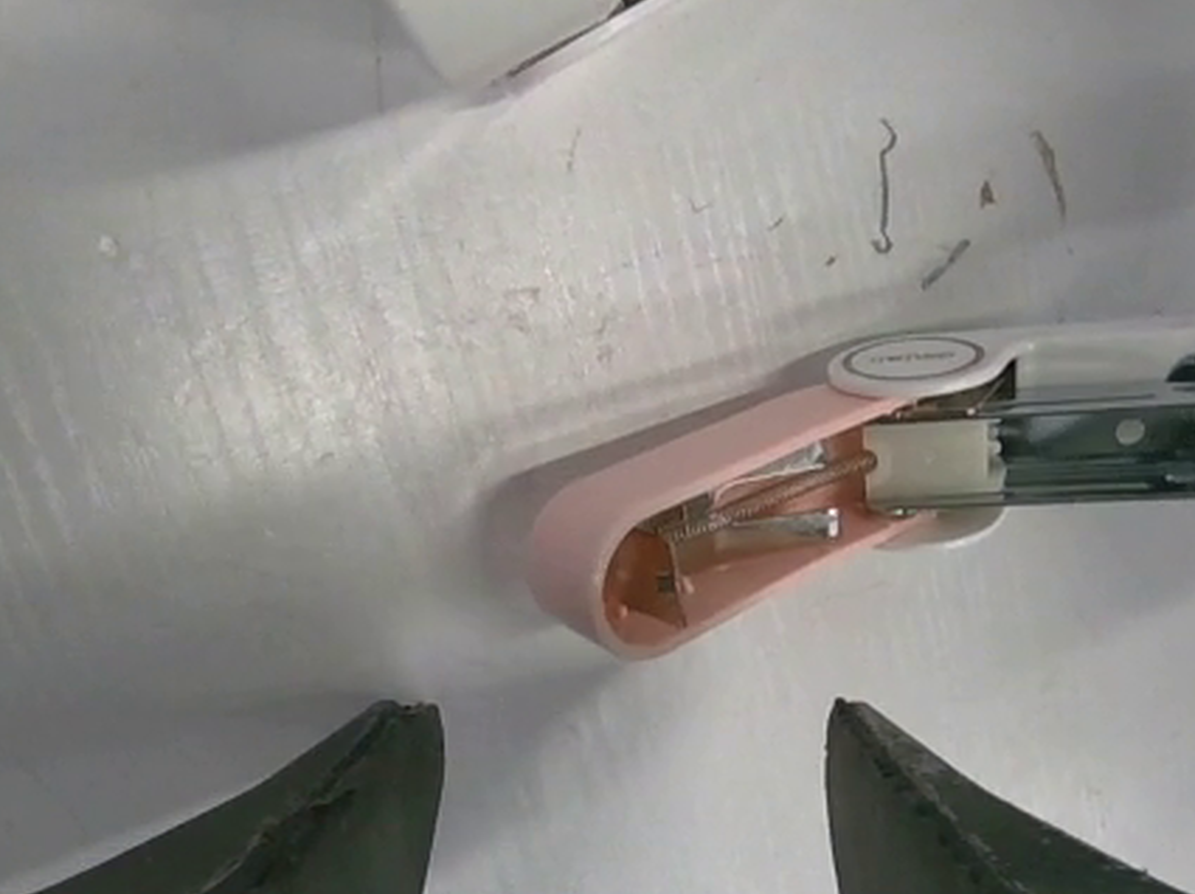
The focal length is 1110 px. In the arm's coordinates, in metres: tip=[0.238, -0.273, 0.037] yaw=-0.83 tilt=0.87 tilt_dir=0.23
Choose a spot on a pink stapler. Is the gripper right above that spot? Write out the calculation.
Pink stapler: pixel (934, 434)
Going straight down, the gripper lands at: (561, 690)
Error right in the picture ~ 0.051 m
Error up in the picture ~ 0.039 m
Picture right, in the arm's axes = (cos(yaw), sin(yaw)) = (cos(-0.83), sin(-0.83)) = (0.675, -0.738)
Picture up, in the arm's axes = (-sin(yaw), cos(yaw)) = (0.738, 0.675)
Move = error right * picture right + error up * picture up = 0.051 * (0.675, -0.738) + 0.039 * (0.738, 0.675) = (0.063, -0.011) m
Target = tip + move = (0.238, -0.273) + (0.063, -0.011) = (0.301, -0.284) m
Distance to move = sqrt(0.063**2 + (-0.011)**2) = 0.064 m
Lined up (within 0.02 m)? 0.064 >= 0.02, so no
